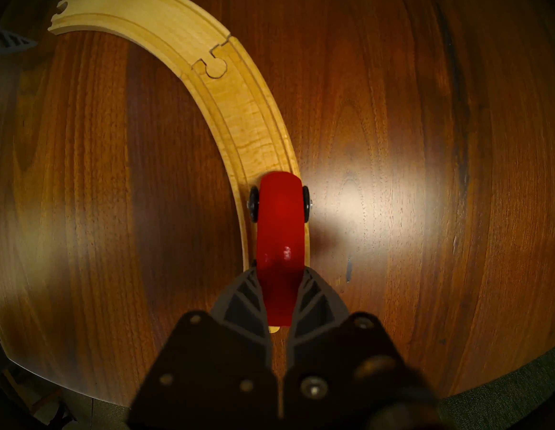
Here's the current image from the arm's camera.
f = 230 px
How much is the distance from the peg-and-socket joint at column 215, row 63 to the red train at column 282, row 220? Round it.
~0.10 m

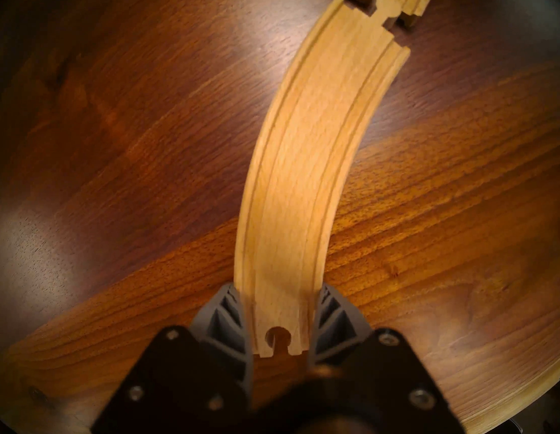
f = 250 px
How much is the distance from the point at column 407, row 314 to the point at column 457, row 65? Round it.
~0.13 m

